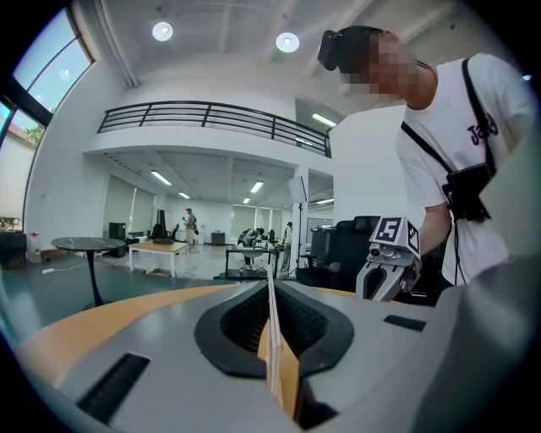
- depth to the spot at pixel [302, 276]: 1.27 m
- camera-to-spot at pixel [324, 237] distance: 1.67 m
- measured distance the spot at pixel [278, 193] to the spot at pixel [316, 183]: 1.38 m
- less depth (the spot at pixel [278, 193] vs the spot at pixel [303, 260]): the spot at pixel [303, 260]
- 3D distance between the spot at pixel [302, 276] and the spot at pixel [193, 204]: 5.44 m
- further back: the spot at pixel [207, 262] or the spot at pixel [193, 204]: the spot at pixel [193, 204]
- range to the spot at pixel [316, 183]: 3.65 m
